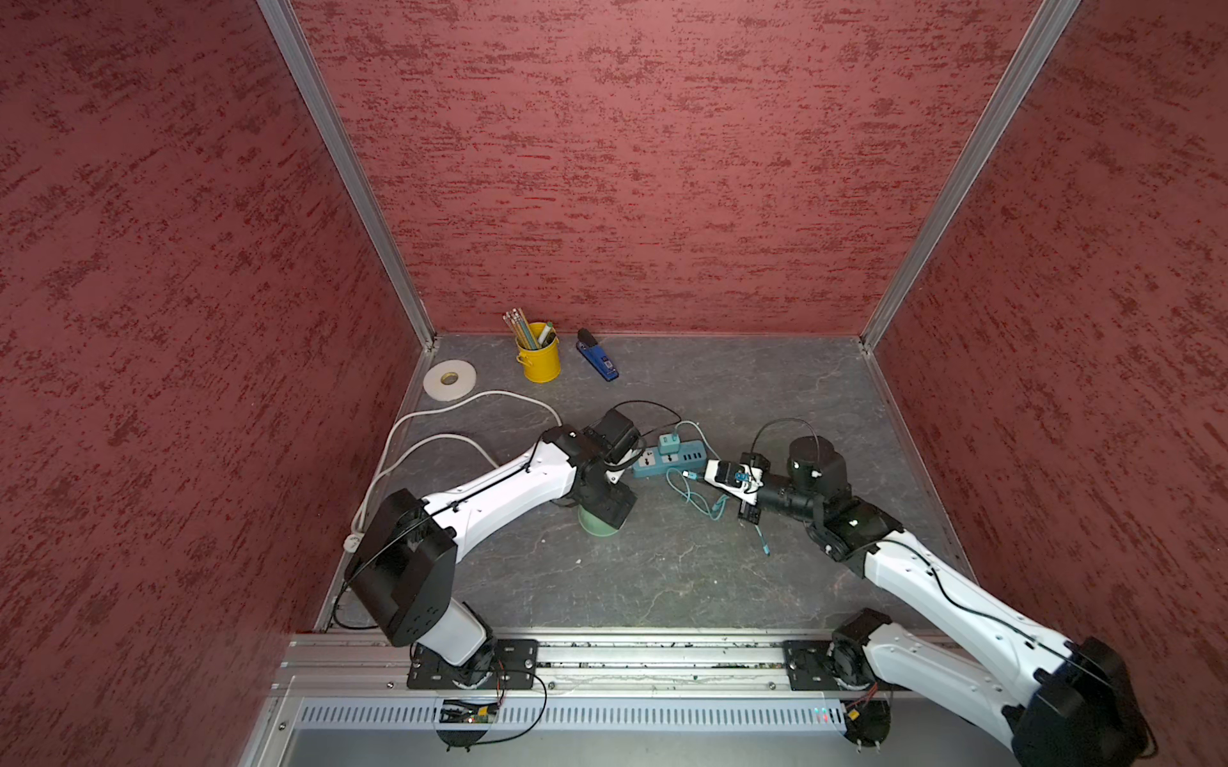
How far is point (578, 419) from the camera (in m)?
1.06
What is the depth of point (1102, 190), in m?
0.66
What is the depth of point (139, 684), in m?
0.53
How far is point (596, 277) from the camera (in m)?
1.11
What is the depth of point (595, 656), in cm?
76.9
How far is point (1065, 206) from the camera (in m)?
0.72
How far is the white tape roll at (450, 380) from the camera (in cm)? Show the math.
Physical span ≈ 13.2 cm
Edge pixels: (423, 380), (476, 380)
Span in pixels = 476 − 423 = 53 px
Focal length ≈ 460 px
Distance from the camera = focal length × physical span / span in pixels = 460 × 13.2 / 53 = 114.6 cm
